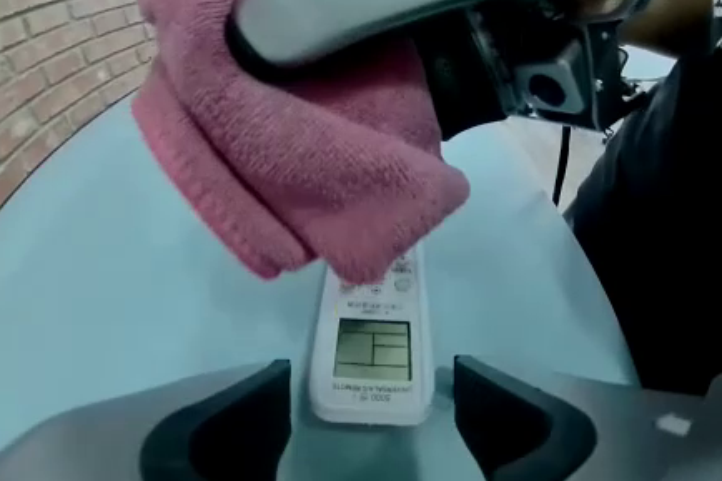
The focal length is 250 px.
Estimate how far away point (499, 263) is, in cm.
14.6
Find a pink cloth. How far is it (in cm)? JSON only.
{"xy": [325, 165], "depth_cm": 6.3}
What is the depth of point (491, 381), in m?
0.061
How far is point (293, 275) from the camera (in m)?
0.134
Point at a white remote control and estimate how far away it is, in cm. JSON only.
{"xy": [373, 373], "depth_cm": 8.8}
